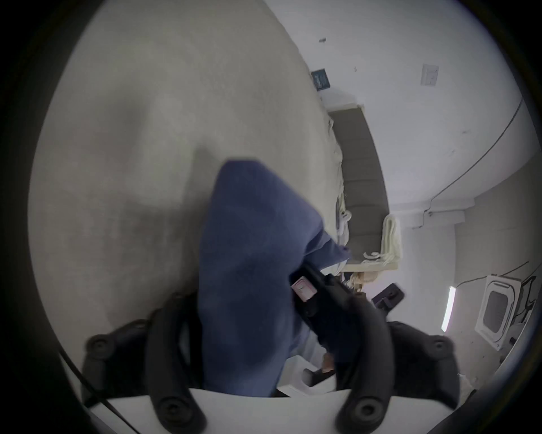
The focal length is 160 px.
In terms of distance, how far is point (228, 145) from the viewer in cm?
11.0

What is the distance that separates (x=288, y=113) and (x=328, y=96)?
113.2 centimetres

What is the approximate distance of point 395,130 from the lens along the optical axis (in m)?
1.161

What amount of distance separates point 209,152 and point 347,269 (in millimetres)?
943

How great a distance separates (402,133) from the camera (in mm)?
1158

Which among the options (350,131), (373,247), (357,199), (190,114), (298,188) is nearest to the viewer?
(190,114)

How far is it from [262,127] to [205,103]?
0.263 feet

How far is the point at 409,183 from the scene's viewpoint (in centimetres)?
227.6

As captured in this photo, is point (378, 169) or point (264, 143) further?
point (378, 169)

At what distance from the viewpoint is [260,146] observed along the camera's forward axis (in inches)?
5.92

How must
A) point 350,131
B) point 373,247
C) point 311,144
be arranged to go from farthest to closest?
point 350,131, point 373,247, point 311,144

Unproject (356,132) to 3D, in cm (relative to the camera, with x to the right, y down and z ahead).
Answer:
(58.2, -58.4, 90.1)

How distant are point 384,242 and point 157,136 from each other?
2.998ft

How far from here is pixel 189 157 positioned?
3.15 inches

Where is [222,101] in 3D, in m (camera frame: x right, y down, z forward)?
(-0.038, -0.091, 0.100)

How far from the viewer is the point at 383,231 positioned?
711 millimetres

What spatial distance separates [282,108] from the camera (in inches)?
8.39

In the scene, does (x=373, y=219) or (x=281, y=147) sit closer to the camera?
(x=281, y=147)

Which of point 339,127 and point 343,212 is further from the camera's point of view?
point 339,127

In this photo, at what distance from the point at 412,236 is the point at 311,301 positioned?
481.2cm

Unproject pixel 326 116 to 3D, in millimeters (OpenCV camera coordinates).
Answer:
(353, -650, 862)

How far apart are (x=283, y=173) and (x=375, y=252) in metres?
0.760

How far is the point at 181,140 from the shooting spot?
7.4 cm
